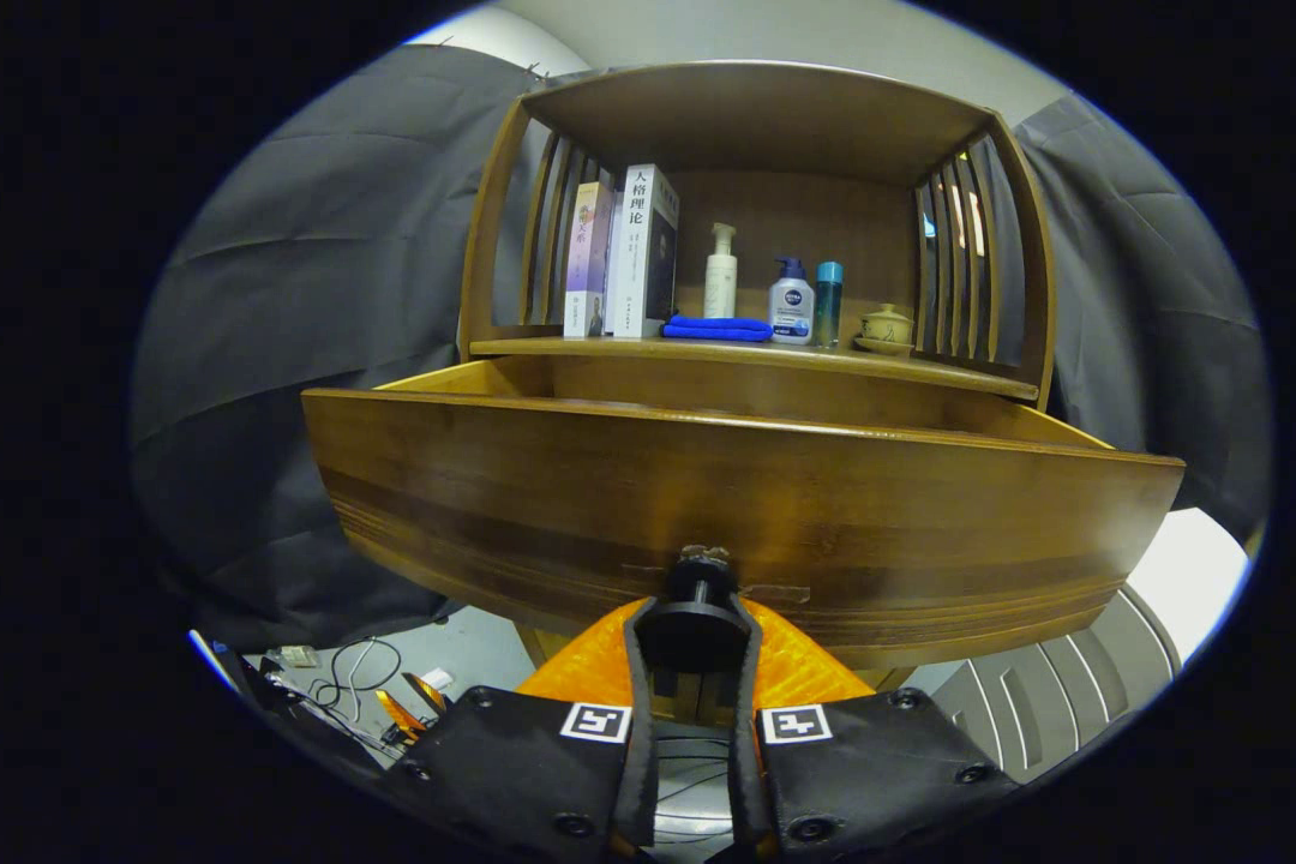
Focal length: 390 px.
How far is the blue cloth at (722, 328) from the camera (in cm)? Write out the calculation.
True size ≈ 13.0 cm
Edges: (665, 326), (772, 331)
Apparent size = √((772 − 665)² + (331 − 326)²) = 107 px
Distance from the camera = focal length × true size / apparent size = 390 × 13.0 / 107 = 47.4 cm
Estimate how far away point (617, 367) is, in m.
0.40
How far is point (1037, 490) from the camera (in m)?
0.13
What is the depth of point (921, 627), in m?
0.16
